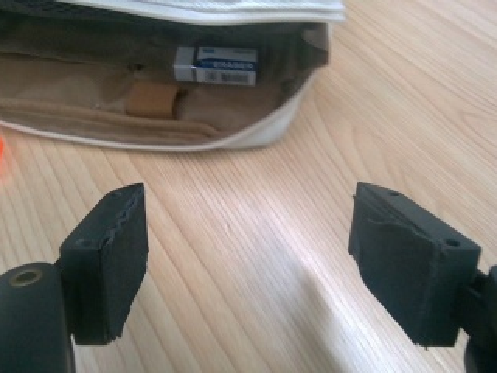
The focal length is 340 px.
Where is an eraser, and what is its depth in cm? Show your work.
Position in the image: (216, 64)
Endpoints: (174, 62), (256, 68)
Apparent size = sqrt((256 - 174)^2 + (68 - 62)^2) = 82 px
Actual size ≈ 4.4 cm
Distance = focal length * actual size / apparent size = 340 * 4.4 / 82 = 18.2 cm
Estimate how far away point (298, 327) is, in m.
0.13
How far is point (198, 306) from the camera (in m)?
0.14
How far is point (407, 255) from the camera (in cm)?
7.3
